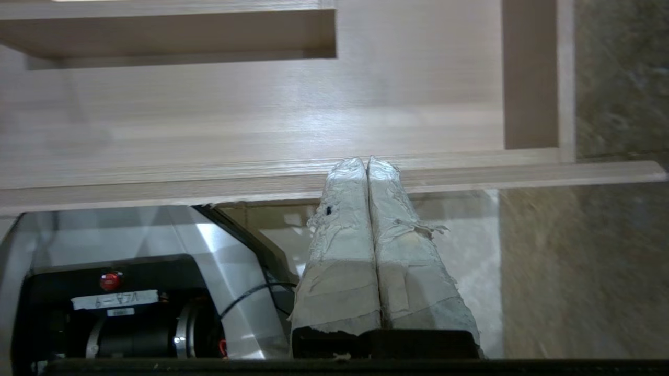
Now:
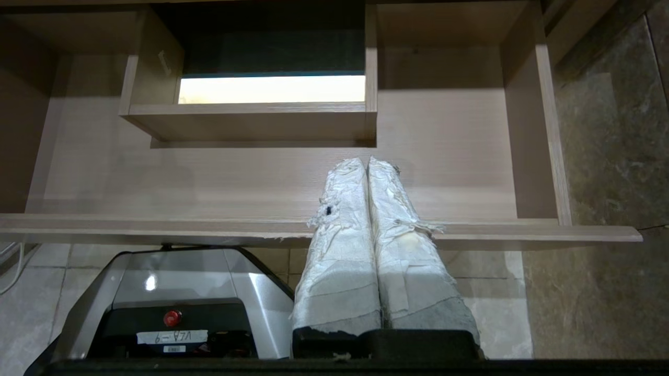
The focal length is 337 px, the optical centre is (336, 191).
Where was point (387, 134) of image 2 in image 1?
[350, 40]
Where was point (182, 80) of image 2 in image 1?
out of view
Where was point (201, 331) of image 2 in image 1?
[149, 292]
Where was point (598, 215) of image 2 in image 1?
[595, 133]
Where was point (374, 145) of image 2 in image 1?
[334, 55]
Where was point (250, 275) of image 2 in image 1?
[198, 227]
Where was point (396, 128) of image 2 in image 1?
[363, 29]
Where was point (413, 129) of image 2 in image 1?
[384, 30]
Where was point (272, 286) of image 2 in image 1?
[227, 237]
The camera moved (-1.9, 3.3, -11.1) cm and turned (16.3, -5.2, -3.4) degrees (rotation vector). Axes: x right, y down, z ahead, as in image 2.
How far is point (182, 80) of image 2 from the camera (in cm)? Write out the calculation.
Same point in image 1: out of view, so can't triangulate
Depth ≈ 72.2 cm
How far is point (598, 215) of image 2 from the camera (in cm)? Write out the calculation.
Same point in image 1: (595, 133)
Lens distortion: small
Without the rotation = (595, 133) rotated by (-16.3, 5.2, 3.4) degrees = (647, 247)
Disparity in x = 647 − 598 = 49 px
Pixels from centre = 647 − 336 = 311 px
Depth = (focal length × move right − pixels from centre × move ahead) ÷ disparity = (337 × (-1.9) − 311 × (-11.1)) ÷ 49 = (-640.3 − (-3452.1)) ÷ 49 = 2811.8 ÷ 49 = 57.4 cm
